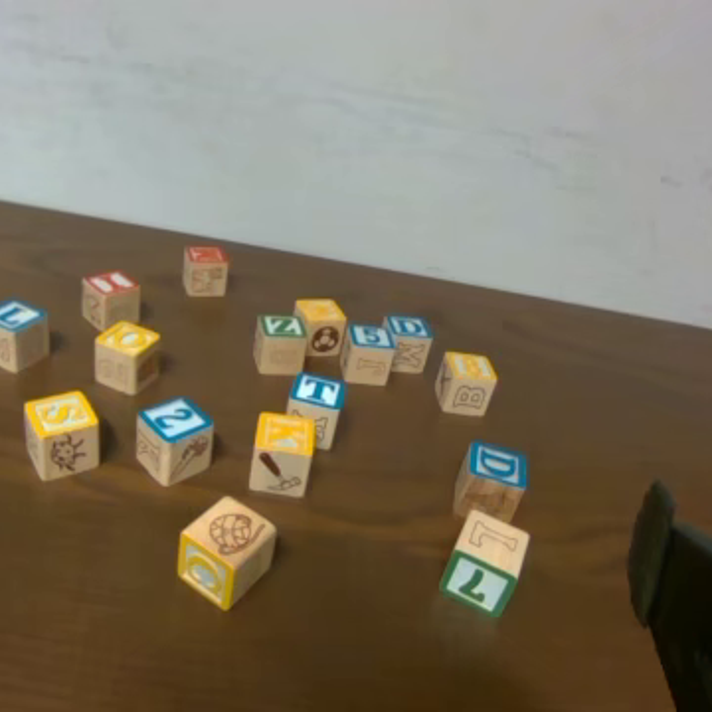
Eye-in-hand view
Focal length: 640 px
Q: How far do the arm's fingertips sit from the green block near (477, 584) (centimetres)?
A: 22.5
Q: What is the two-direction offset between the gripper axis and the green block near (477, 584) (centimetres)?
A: 7.8 to the right / 14.7 down
